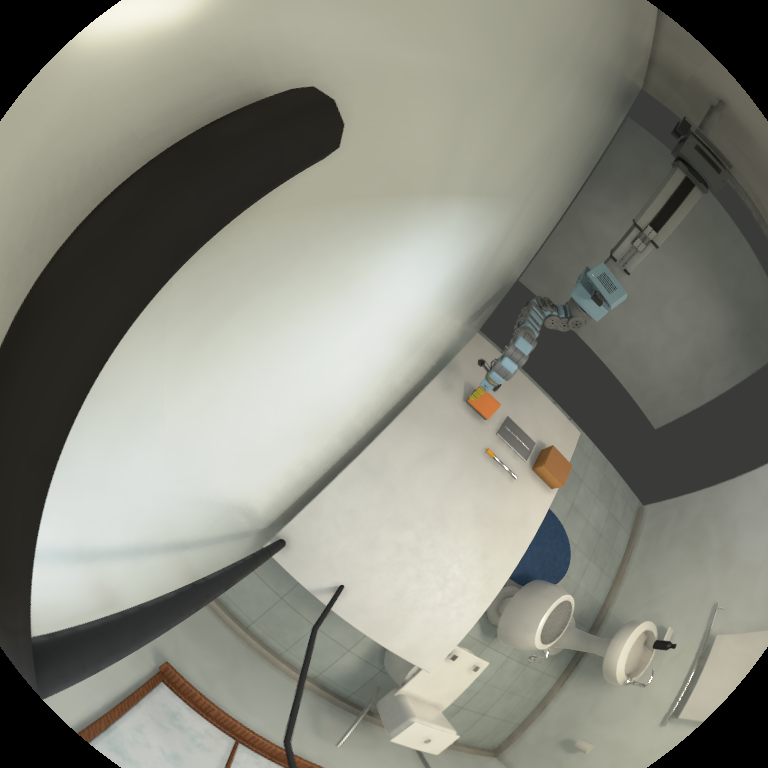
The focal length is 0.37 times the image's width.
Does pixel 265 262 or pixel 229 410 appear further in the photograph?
pixel 229 410

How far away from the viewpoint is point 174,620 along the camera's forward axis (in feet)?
0.47

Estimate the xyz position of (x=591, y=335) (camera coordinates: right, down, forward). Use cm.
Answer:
(280.4, -65.5, 303.2)

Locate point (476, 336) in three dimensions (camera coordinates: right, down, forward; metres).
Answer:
(0.528, -0.271, 1.527)

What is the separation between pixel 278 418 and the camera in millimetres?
330

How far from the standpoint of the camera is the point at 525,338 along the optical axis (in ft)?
3.11

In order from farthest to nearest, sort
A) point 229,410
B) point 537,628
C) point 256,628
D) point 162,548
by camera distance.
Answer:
point 256,628 > point 537,628 > point 162,548 > point 229,410

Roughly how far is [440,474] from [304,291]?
3.555 ft

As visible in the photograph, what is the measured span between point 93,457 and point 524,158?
591 mm

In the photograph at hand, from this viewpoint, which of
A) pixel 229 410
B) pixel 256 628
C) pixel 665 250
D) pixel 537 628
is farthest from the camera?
pixel 665 250

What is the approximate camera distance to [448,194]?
239 millimetres

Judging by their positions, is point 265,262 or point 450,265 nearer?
point 265,262

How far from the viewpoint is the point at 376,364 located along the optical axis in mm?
520

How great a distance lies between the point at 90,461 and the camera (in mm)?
105

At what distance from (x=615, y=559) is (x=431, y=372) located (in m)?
2.97

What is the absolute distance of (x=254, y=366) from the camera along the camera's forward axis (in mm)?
213

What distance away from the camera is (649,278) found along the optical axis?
1998 millimetres

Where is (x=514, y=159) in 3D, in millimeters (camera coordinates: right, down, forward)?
(182, -314, 273)

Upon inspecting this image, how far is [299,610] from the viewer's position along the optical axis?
54.15 inches

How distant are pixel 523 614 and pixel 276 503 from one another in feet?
5.59

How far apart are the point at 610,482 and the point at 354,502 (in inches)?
117.57

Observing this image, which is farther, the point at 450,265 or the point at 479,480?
the point at 479,480

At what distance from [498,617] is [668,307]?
366.0 cm
